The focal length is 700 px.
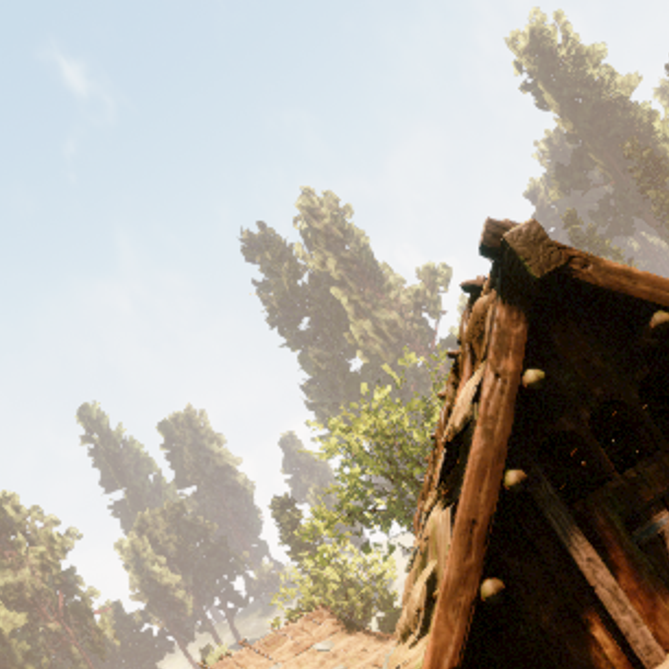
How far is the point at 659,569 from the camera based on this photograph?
6.05 m

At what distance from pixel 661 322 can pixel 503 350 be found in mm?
1575

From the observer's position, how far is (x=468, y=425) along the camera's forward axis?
6.53 m

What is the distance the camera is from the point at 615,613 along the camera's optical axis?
5.74 metres

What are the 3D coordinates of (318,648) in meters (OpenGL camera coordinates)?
(-0.80, -15.05, -31.84)

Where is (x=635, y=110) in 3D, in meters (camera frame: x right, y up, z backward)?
(34.45, 24.75, -81.04)

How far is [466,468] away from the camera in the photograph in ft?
19.8

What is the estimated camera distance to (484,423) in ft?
20.3

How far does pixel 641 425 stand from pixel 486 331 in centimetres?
185

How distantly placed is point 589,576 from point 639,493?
103 cm

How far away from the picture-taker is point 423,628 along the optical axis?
6928 mm

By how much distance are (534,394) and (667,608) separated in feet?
7.89

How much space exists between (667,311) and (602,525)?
2192 millimetres

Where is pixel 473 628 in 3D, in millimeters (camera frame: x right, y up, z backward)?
(1263, -2689, -5915)

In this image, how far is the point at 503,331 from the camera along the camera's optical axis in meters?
6.59

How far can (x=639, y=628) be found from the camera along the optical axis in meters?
5.66

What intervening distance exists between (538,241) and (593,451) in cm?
207

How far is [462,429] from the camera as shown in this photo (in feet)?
20.9
